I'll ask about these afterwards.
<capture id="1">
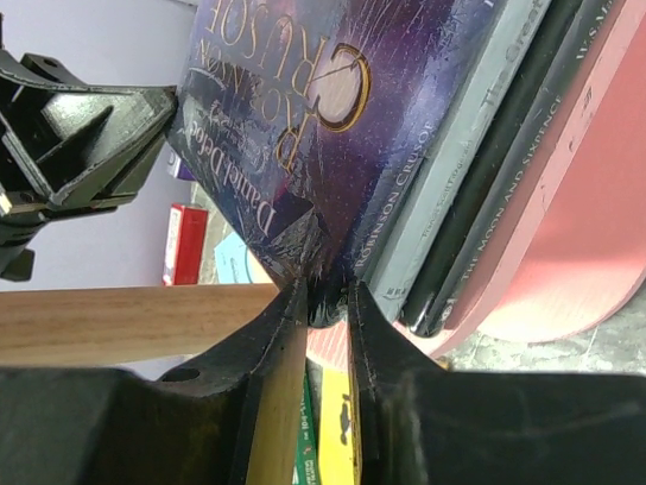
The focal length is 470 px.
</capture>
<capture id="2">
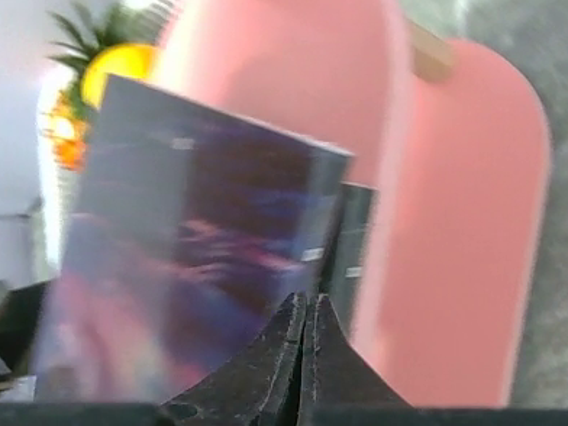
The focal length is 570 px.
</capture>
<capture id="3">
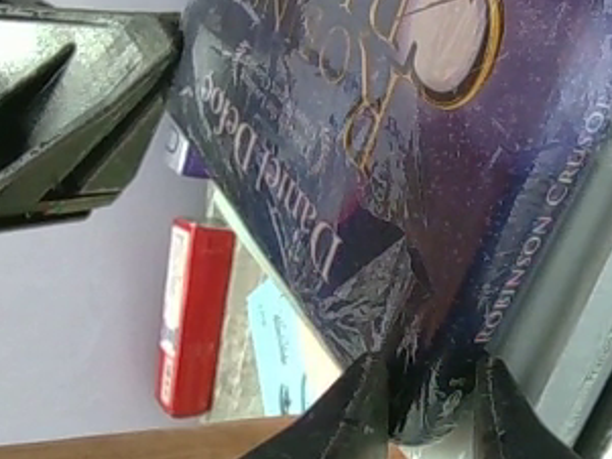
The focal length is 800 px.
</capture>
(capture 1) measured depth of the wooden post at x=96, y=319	17.1 centimeters
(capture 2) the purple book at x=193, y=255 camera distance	21.5 centimeters
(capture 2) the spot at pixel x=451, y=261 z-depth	38.1 centimeters
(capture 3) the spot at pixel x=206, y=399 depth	79.8 centimeters
